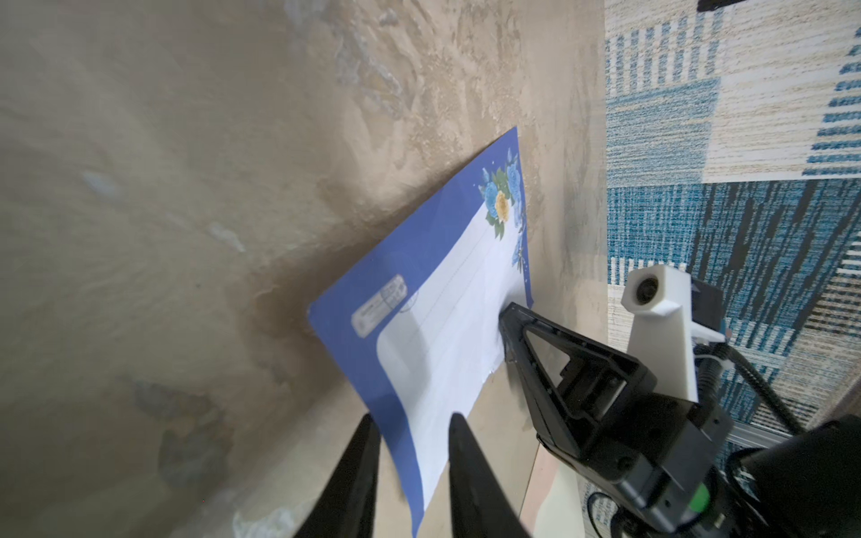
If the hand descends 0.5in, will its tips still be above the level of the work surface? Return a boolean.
True.
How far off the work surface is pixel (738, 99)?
4.6in.
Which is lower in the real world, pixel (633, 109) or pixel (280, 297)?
Pixel (280, 297).
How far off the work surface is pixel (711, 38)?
3.4in.
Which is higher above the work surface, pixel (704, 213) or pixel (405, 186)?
Pixel (704, 213).
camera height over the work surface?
3.2in.
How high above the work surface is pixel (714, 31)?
3.5in.
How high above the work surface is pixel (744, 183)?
5.5in.
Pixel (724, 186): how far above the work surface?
4.9in.
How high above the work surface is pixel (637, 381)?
3.0in.
